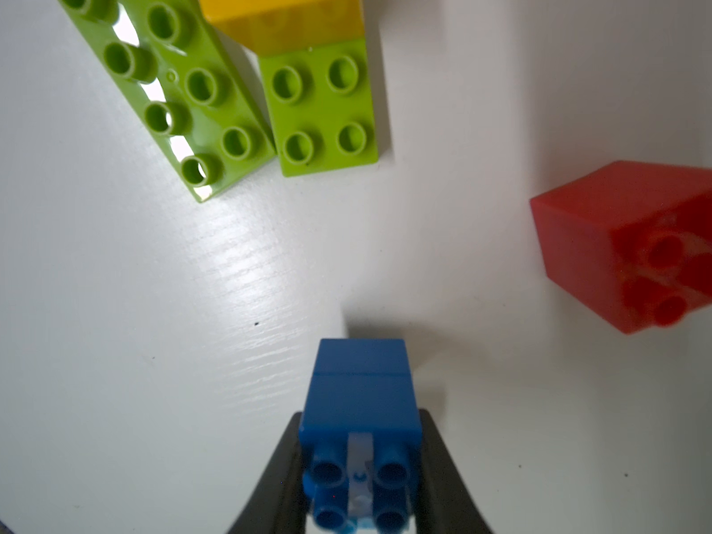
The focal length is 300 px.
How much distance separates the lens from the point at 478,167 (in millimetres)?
105

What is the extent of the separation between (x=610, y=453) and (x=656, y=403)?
0.110 ft

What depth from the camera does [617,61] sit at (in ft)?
0.31

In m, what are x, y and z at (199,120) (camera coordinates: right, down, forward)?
(-0.048, -0.042, 0.091)

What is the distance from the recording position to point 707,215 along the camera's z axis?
0.244 feet

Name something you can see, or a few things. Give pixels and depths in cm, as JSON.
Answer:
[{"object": "blue square brick", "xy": [362, 397], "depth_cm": 8.3}, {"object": "red square brick", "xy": [644, 245], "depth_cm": 7.4}]

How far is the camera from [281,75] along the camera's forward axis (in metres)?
0.09

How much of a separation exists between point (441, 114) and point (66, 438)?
8.52 inches

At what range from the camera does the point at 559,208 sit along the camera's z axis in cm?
9.3

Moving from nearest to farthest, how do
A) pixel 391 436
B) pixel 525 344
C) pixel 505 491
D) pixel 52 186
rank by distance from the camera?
pixel 391 436 < pixel 52 186 < pixel 525 344 < pixel 505 491

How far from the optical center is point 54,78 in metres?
0.09

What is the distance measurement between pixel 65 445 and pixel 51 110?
147 millimetres

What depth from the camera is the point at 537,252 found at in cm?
11.7

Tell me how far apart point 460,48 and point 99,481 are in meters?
0.25

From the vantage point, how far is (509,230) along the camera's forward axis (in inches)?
4.46

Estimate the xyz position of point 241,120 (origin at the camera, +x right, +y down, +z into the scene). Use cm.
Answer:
(-3.6, -4.2, 9.2)

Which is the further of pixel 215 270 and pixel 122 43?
pixel 215 270

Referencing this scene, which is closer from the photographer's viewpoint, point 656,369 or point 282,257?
point 282,257
